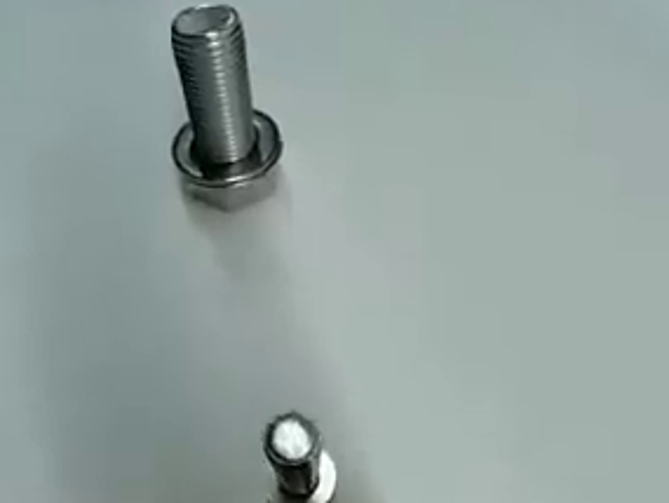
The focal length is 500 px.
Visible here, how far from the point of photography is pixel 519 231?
0.557 feet

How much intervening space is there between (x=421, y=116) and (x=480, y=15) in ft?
0.350

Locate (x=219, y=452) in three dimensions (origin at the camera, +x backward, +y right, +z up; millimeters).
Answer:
(-124, -31, -54)

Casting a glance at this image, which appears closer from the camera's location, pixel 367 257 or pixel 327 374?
pixel 327 374

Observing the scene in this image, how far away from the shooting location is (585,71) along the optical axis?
0.232 metres

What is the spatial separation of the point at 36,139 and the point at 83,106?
0.026 m

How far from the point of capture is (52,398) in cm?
12.9

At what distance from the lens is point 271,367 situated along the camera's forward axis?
0.138m

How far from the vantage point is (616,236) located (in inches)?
6.83

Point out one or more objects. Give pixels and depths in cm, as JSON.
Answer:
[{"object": "small threaded stud", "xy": [296, 457], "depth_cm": 7.3}, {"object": "large bolt", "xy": [217, 97], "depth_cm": 13.7}]

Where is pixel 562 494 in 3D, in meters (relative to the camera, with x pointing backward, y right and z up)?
(-0.123, 0.070, -0.068)

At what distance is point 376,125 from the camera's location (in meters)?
0.192

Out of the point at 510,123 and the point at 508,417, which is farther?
the point at 510,123

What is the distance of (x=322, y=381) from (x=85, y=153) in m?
0.133

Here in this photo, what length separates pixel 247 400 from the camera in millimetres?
133

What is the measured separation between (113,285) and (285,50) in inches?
5.26

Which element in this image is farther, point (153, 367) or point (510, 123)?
point (510, 123)

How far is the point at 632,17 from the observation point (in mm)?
287
